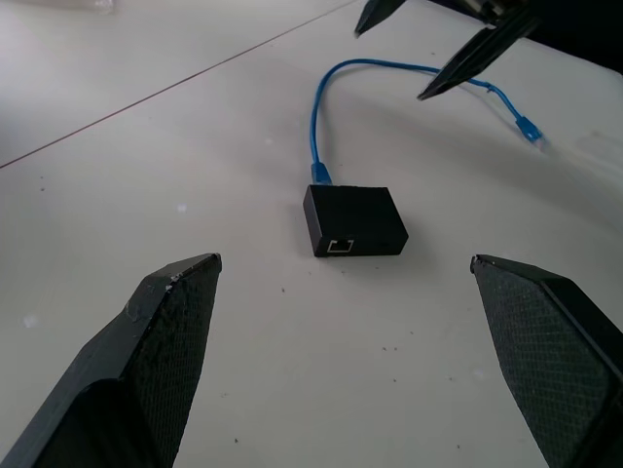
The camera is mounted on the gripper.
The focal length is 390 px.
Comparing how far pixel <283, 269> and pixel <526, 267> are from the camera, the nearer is pixel <526, 267>.
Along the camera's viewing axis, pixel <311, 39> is 430 millimetres out.
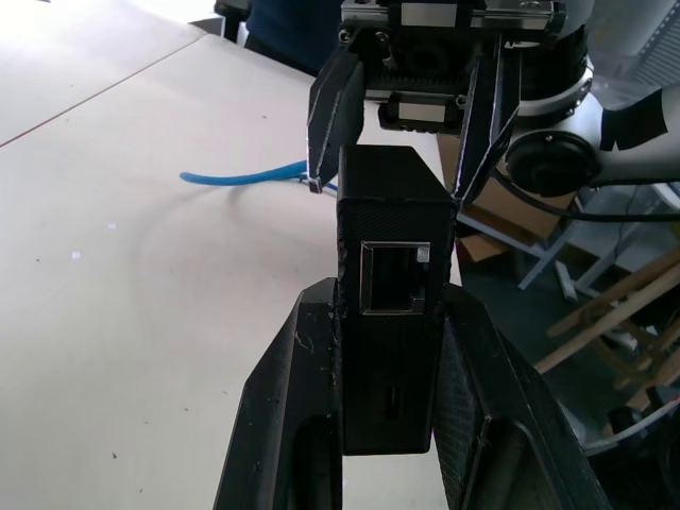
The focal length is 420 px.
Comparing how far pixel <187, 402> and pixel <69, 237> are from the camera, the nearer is pixel <187, 402>.
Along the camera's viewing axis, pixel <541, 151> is 275 millimetres out.
